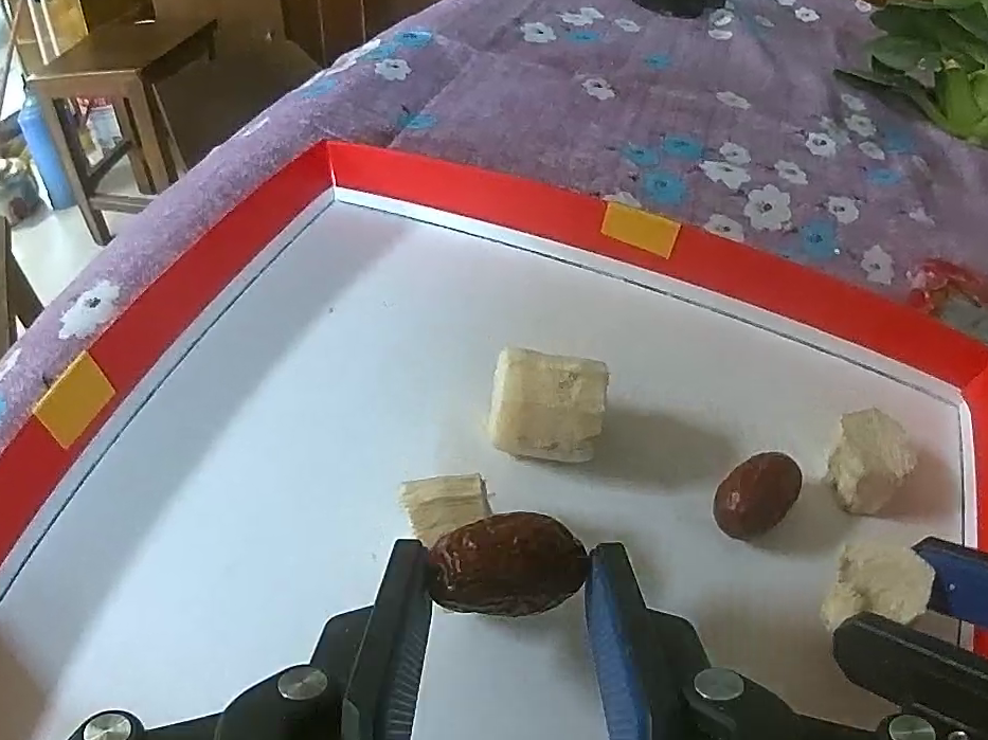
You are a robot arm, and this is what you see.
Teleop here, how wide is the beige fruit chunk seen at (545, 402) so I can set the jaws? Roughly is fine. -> 1 inch
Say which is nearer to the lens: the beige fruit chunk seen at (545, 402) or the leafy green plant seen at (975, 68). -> the beige fruit chunk
